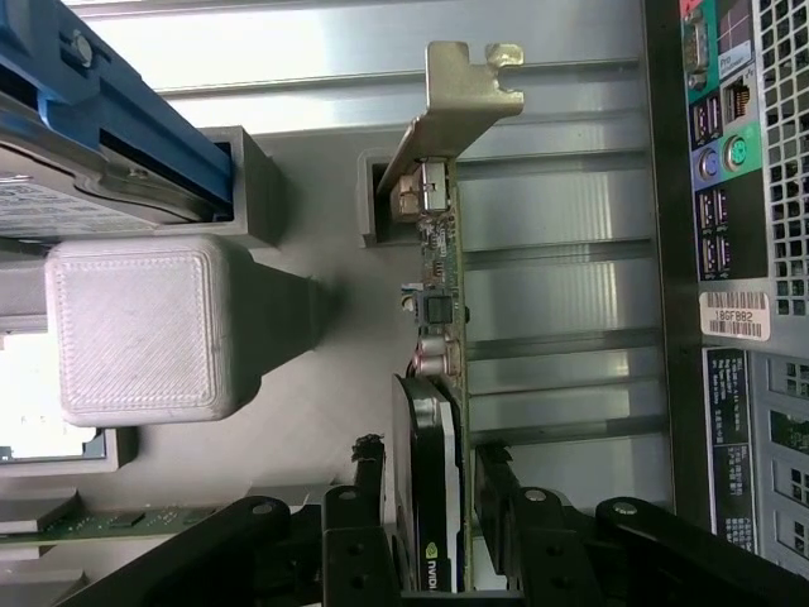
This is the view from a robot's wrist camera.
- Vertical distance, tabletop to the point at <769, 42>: 2.3 in.
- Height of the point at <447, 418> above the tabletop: 3.0 in.
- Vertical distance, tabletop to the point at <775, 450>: 1.0 in.
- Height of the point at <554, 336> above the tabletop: 0.0 in.
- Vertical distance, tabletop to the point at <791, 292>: 2.4 in.
